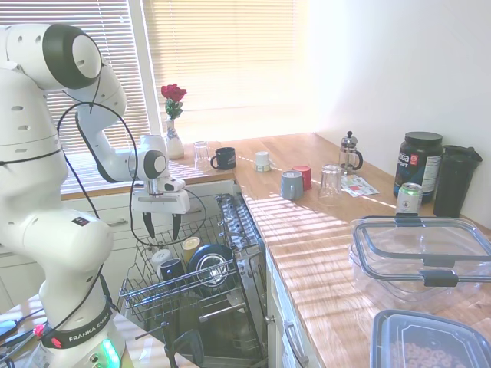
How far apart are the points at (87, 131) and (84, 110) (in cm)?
8.6
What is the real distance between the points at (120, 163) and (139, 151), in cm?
6.3
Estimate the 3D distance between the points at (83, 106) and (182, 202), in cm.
41.2
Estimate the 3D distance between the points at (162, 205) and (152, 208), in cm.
4.0
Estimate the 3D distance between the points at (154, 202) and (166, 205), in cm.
4.2
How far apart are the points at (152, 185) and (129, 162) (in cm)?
12.7
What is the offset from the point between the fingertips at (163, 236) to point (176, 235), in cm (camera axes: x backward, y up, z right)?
1.1, 0.5, 4.8
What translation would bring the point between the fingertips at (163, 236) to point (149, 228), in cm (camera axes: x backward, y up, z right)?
0.7, 2.8, -4.8
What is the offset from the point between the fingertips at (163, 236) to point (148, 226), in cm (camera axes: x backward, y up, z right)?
0.9, 3.6, -5.0
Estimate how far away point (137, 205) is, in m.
1.006
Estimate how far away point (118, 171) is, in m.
0.847
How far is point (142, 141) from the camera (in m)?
0.902
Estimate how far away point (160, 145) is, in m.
0.931
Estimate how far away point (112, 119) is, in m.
0.692
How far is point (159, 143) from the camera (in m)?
0.925
